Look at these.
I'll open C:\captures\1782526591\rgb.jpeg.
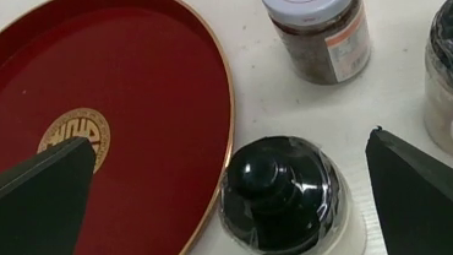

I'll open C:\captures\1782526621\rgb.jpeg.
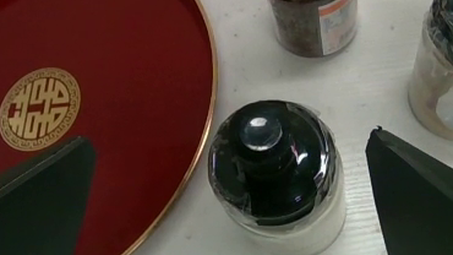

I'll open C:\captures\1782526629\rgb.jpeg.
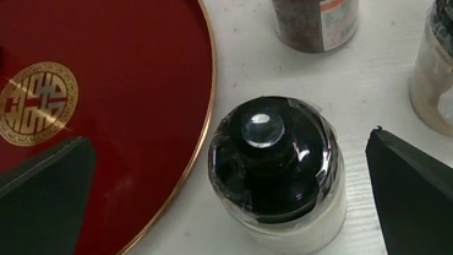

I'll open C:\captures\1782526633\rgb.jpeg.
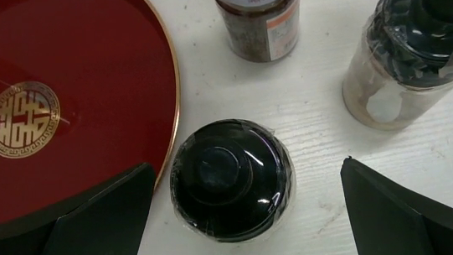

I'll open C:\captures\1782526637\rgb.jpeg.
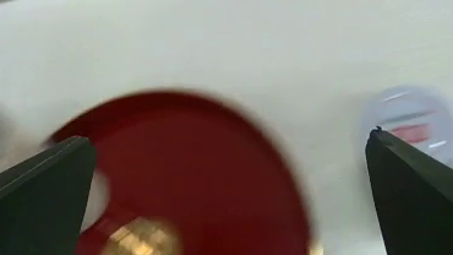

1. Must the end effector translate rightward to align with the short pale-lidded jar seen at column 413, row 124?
Yes
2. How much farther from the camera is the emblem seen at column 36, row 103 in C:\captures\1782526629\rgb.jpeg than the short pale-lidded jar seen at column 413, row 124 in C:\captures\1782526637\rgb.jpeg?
0.082 m
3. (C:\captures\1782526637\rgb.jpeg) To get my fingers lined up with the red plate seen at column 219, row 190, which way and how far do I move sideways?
Left: 0.015 m
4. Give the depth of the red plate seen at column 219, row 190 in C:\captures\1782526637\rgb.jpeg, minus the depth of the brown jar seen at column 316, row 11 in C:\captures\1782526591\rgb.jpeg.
0.122 m
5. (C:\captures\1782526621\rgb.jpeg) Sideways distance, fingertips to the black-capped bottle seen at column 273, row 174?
Right: 0.017 m
